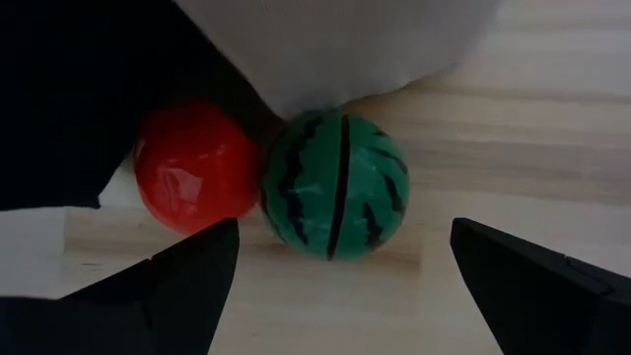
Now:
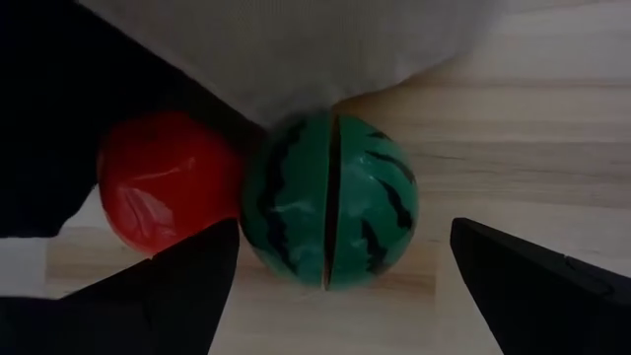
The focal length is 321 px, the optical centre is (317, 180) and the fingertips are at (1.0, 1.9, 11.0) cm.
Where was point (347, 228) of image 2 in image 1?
[352, 209]
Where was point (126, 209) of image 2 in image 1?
[162, 186]
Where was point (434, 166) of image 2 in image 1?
[422, 160]
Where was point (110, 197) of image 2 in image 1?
[147, 175]
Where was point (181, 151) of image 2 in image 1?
[212, 140]
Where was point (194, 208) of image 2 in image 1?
[217, 189]
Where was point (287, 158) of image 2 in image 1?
[305, 148]
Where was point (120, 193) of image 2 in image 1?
[158, 173]
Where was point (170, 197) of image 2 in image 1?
[198, 179]
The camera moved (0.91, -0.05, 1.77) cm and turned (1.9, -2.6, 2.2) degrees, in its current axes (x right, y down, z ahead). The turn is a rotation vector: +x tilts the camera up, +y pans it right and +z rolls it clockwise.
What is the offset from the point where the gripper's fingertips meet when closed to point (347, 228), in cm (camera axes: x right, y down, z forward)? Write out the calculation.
In image 1: (352, 209)
Lens distortion: small
Corrected for the turn = (352, 209) rotated by (-1.9, 2.6, -2.2) degrees = (368, 218)
Shift in x = 368 - 347 = 21 px
Pixels from centre = 368 - 317 = 51 px
Depth = (focal length × move right - pixels from centre × move ahead) / shift = (321 × 0.91 - 51 × 1.77) / 21 = (292.11 - 90.27) / 21 = 201.84 / 21 = 9.6 cm
Right of the camera = (x - centre x) × depth / focal length = (347 - 317) × 9.6 / 321 = 0.9 cm
Down from the camera = (y - centre y) × depth / focal length = (228 - 180) × 9.6 / 321 = 1.4 cm
Offset = (right, down, depth) - fingertips = (0.9, 1.4, 9.6) - (1.0, 1.9, 11.0) = (-0.1, -0.5, -1.4) cm
If I closed now, would that point be between the fingertips? yes
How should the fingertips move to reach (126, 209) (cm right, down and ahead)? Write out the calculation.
In image 1: (162, 186)
Lens distortion: small
Corrected for the turn = (162, 186) rotated by (-1.9, 2.6, -2.2) degrees = (180, 202)
Shift in x = 180 - 126 = 54 px
Pixels from centre = 180 - 317 = -137 px
Depth = (focal length × move right - pixels from centre × move ahead) / shift = (321 × 0.91 - (-137) × 1.77) / 54 = (292.11 - (-242.49)) / 54 = 534.6 / 54 = 9.9 cm
Right of the camera = (x - centre x) × depth / focal length = (126 - 317) × 9.9 / 321 = -5.9 cm
Down from the camera = (y - centre y) × depth / focal length = (209 - 180) × 9.9 / 321 = 0.9 cm
Offset = (right, down, depth) - fingertips = (-5.9, 0.9, 9.9) - (1.0, 1.9, 11.0) = (-6.9, -1.0, -1.1) cm
If I closed now, would that point be between the fingertips? no
